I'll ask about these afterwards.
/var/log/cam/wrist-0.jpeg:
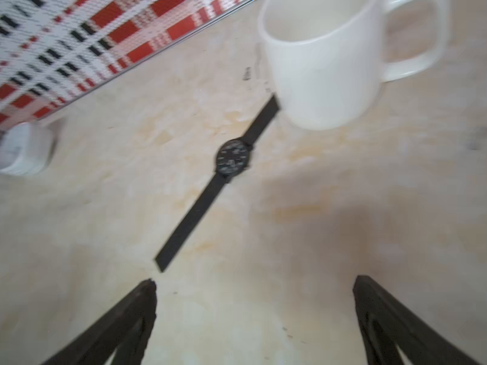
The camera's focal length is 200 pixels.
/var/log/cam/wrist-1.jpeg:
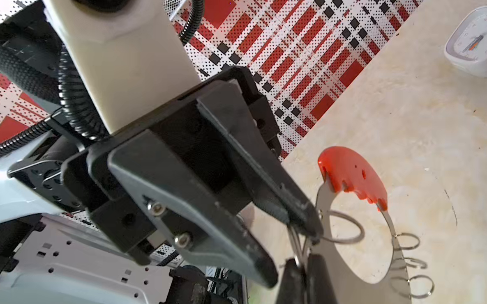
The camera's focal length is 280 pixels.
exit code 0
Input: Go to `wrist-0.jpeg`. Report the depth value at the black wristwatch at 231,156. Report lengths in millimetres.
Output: Seen from the camera, the black wristwatch at 231,156 lies at a depth of 222 millimetres.
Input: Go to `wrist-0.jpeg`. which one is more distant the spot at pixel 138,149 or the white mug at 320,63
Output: Checking the spot at pixel 138,149 against the white mug at 320,63, the farther from the camera turns out to be the spot at pixel 138,149.
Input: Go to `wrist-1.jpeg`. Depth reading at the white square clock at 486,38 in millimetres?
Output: In camera coordinates, the white square clock at 486,38 has a depth of 317 millimetres.
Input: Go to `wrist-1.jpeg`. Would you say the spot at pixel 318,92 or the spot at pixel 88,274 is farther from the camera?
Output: Of the spot at pixel 318,92 and the spot at pixel 88,274, the one with the larger depth is the spot at pixel 318,92.
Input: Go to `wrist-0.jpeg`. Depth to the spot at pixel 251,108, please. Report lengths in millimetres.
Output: The scene depth at the spot at pixel 251,108 is 243 millimetres.
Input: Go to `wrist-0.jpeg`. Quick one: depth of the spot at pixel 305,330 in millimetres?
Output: From the look of it, the spot at pixel 305,330 is 145 millimetres from the camera.
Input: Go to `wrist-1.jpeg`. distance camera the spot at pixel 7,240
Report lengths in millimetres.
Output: From the lens, the spot at pixel 7,240 is about 409 millimetres away.
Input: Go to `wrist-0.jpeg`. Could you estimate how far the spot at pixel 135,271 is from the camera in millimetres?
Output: The estimated depth of the spot at pixel 135,271 from the camera is 233 millimetres.
